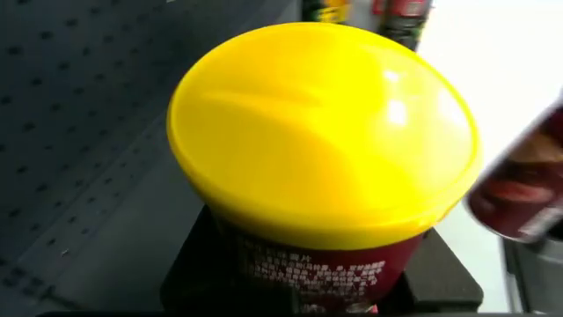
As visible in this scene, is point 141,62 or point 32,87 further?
point 141,62

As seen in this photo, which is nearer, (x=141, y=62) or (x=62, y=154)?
(x=62, y=154)

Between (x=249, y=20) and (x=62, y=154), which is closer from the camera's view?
(x=62, y=154)

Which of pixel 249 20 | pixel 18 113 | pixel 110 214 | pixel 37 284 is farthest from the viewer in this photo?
pixel 249 20

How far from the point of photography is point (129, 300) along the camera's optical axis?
0.270 meters

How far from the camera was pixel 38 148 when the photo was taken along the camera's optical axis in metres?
0.241

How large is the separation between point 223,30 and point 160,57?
0.165 meters

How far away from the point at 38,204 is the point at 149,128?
0.146 meters

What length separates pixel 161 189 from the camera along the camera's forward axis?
0.355 metres

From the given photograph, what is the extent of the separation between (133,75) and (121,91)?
0.078 ft

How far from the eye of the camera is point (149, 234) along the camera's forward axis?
1.031 ft

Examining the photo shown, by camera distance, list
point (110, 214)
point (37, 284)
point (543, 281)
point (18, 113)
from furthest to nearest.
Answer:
1. point (543, 281)
2. point (110, 214)
3. point (37, 284)
4. point (18, 113)

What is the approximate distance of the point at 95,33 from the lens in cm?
26.6

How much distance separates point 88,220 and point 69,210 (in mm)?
27

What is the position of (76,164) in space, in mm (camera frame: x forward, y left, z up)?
(277, 195, 1)

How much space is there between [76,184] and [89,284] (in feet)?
0.316

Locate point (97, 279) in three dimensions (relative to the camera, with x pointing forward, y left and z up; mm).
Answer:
(281, 177, -110)

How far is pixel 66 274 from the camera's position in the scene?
282mm

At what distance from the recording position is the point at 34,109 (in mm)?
232

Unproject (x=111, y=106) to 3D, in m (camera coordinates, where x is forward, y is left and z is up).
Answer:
(0.303, 0.176, 0.061)

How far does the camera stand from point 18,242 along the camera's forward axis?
240 mm

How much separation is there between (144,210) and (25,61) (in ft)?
0.583

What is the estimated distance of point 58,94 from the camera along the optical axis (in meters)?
0.247
